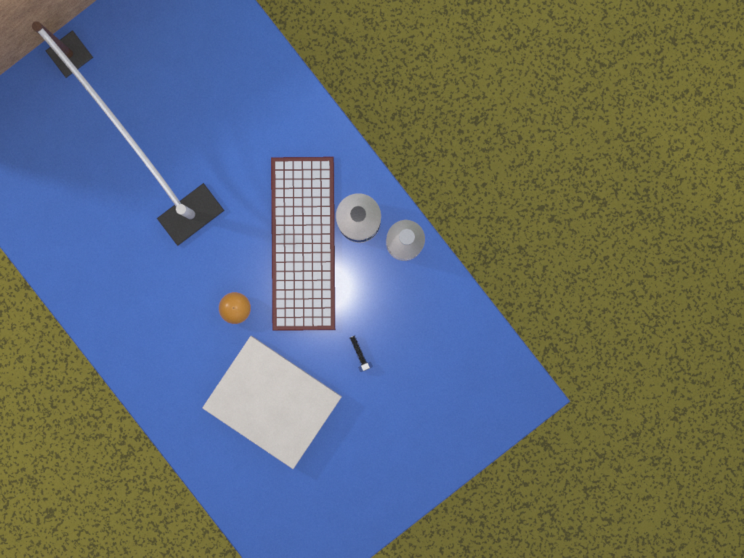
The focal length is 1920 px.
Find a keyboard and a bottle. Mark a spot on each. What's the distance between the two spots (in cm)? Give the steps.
Keyboard: at (303, 243), depth ≈ 395.7 cm
Bottle: at (358, 218), depth ≈ 366.1 cm
Difference in the image plane ≈ 12.4 cm
Depth difference = 395.7 − 366.1 = 29.6 cm
Distance = √(difference in the image plane² + depth difference²) = √(12.4² + 29.6²) = 32.1 cm
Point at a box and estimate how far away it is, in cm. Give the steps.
Pixel: (272, 402)
Edge pixels: (227, 372), (317, 432)
Apparent span = √((317 − 227)² + (432 − 372)²) = 108 px
Actual span ≈ 22.1 cm
Depth = focal length × actual span ÷ apparent span = 1920 × 22.1 ÷ 108 = 392.9 cm
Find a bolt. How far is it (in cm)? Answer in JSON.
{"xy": [360, 355], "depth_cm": 394.9}
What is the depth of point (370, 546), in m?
3.96
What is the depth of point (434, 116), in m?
4.62
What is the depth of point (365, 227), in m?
3.71
